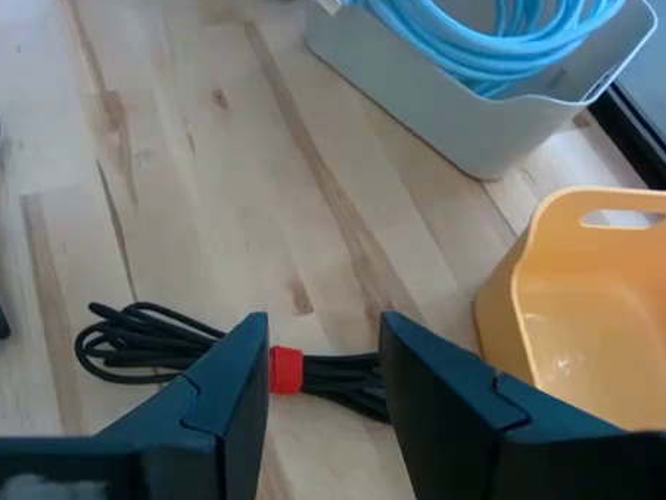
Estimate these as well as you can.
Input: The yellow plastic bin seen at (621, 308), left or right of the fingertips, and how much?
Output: 18.9 cm right or so.
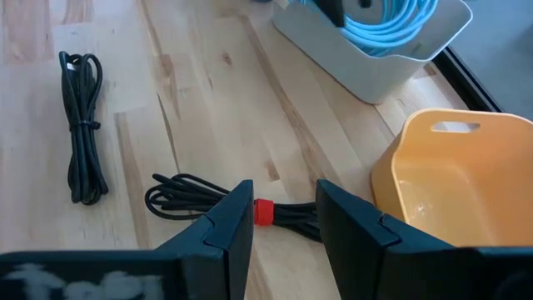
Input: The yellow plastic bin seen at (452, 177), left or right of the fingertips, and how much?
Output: 18.8 cm right or so.
